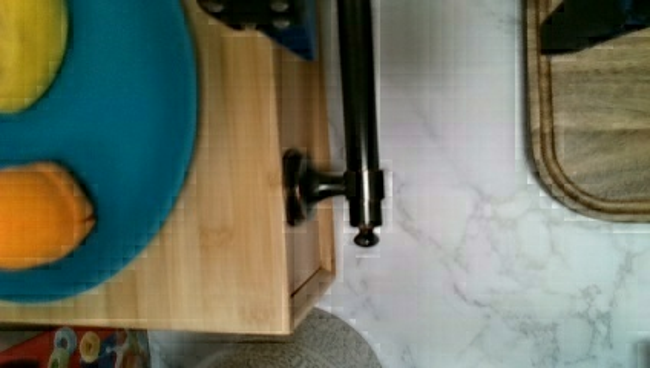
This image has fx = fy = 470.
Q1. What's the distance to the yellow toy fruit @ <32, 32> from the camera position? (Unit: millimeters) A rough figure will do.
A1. It's 256 millimeters away.

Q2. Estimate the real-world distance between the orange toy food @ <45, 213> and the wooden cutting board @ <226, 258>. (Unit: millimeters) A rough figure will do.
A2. Approximately 98 millimeters.

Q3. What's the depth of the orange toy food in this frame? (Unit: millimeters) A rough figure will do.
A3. The orange toy food sits about 253 millimeters away.

